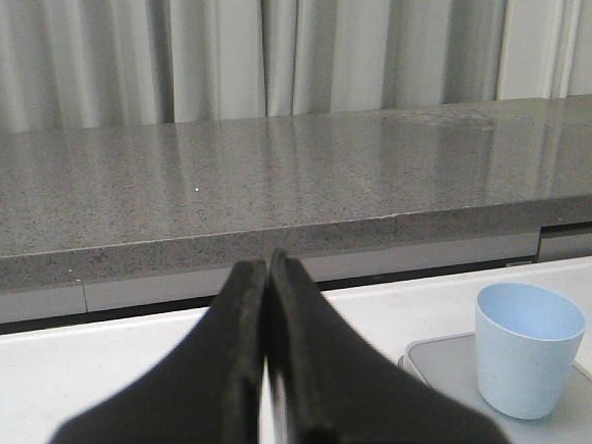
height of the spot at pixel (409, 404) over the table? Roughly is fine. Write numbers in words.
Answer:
Two hundred ninety-four millimetres
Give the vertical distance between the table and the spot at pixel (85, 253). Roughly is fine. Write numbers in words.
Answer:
Eighty-eight millimetres
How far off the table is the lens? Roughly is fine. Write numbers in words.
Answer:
Three hundred forty-three millimetres
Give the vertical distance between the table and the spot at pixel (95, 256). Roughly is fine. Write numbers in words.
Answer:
Eighty-three millimetres
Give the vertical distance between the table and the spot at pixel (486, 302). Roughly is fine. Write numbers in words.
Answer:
One hundred fourteen millimetres
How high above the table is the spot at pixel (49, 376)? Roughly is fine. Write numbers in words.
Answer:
Zero millimetres
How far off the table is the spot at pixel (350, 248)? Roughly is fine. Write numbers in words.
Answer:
Fifty-five millimetres
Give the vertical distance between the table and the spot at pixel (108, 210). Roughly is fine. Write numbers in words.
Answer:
Ninety-four millimetres
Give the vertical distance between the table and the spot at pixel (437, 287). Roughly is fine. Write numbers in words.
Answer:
Zero millimetres
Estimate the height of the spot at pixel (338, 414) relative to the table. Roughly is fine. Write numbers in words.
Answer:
Two hundred ninety-five millimetres
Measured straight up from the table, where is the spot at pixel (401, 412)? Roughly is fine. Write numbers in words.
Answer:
Two hundred ninety-five millimetres
